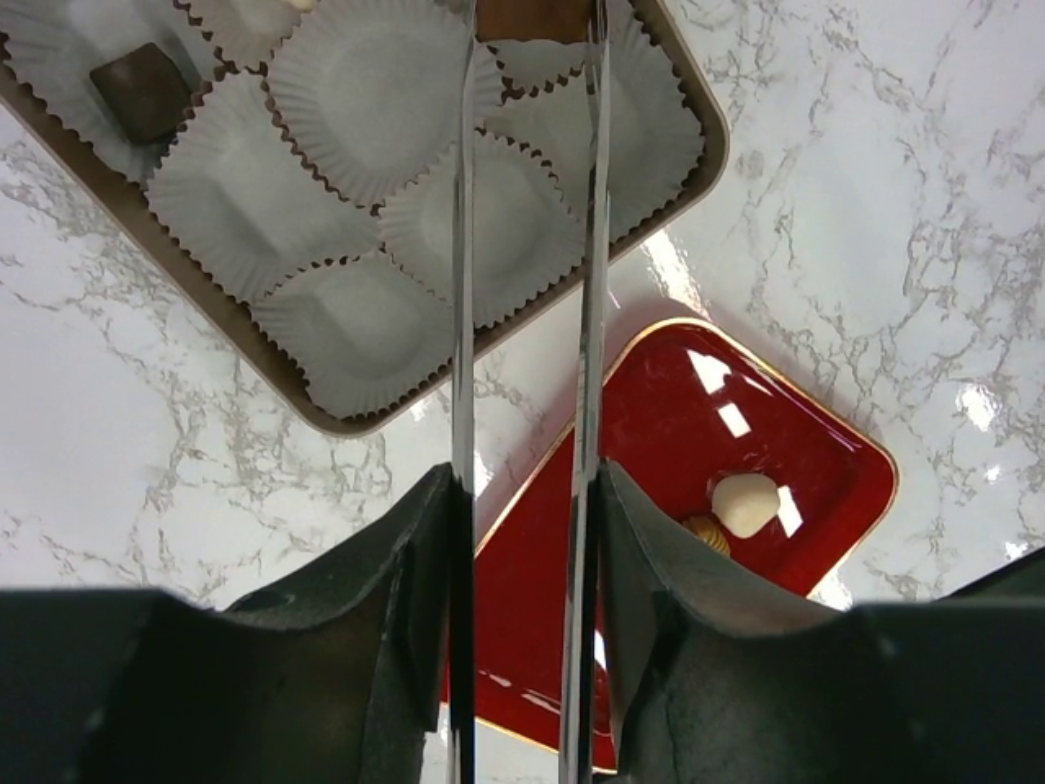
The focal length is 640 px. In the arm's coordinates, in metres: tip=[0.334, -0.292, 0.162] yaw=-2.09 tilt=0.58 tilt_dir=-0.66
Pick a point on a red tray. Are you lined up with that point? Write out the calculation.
Red tray: pixel (698, 412)
Going straight down, the gripper lands at: (499, 336)
Gap right in the image ≈ 0.095 m
Gap up in the image ≈ -0.040 m
Image right, in the arm's axes = (cos(yaw), sin(yaw)) = (cos(-2.09), sin(-2.09)) = (-0.496, -0.868)
Image up, in the arm's axes = (-sin(yaw), cos(yaw)) = (0.868, -0.496)
Move = gap right · image right + gap up · image up = 0.095 · (-0.496, -0.868) + (-0.040) · (0.868, -0.496) = (-0.082, -0.063) m
Target = tip + move = (0.334, -0.292) + (-0.082, -0.063) = (0.252, -0.355) m
Distance to move = √((-0.082)² + (-0.063)²) = 0.103 m
Lined up (within 0.02 m)? 0.103 ≥ 0.02, so no
